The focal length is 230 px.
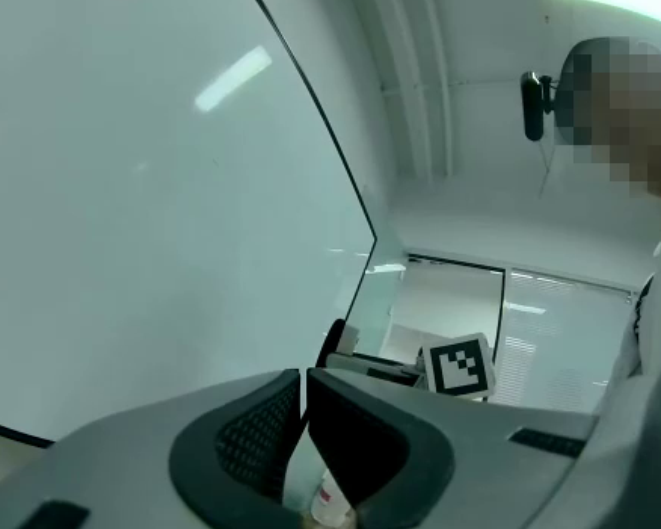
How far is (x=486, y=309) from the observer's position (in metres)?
2.371

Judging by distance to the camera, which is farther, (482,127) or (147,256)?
(482,127)

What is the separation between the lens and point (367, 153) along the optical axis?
185.3cm

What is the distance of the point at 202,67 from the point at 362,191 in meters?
1.400

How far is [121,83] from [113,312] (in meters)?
0.317

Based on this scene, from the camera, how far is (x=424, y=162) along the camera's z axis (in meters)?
2.271

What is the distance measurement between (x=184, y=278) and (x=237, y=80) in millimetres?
374

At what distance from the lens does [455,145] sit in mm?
2250

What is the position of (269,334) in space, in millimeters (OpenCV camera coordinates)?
(-142, 168, 513)

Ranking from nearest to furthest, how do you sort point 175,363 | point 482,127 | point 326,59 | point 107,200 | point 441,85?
point 107,200 → point 175,363 → point 326,59 → point 441,85 → point 482,127

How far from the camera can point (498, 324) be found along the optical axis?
167.9cm

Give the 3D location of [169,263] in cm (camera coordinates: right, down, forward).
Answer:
(-24.4, -0.1, 29.7)

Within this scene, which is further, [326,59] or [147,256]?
[326,59]

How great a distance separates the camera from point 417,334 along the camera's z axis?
2.760 m

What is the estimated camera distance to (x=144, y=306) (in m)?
0.267

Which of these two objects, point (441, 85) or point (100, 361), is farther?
point (441, 85)

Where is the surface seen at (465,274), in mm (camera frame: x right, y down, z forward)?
(1668, 121, 2657)

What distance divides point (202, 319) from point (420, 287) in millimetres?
2898

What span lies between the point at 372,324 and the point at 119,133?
1.728m

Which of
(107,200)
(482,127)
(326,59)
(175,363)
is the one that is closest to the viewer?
(107,200)

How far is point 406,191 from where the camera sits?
262.3 centimetres

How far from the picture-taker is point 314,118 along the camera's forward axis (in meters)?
0.541

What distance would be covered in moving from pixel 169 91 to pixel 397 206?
2574 millimetres
